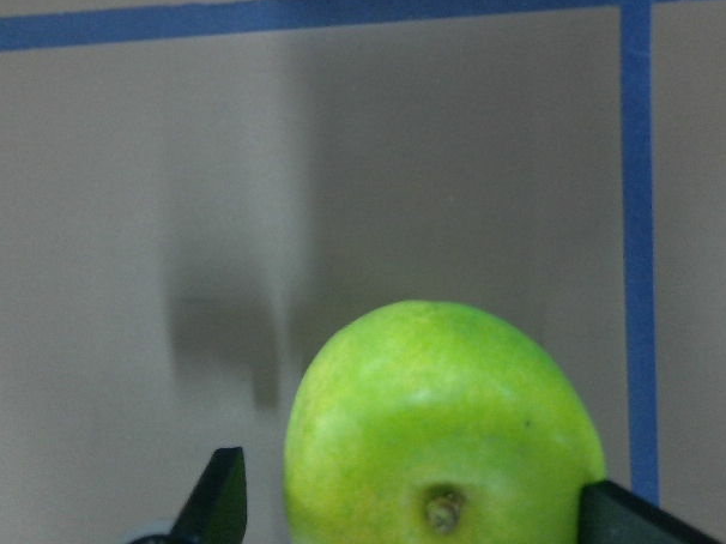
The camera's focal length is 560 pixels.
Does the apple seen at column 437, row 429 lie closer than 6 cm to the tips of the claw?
yes
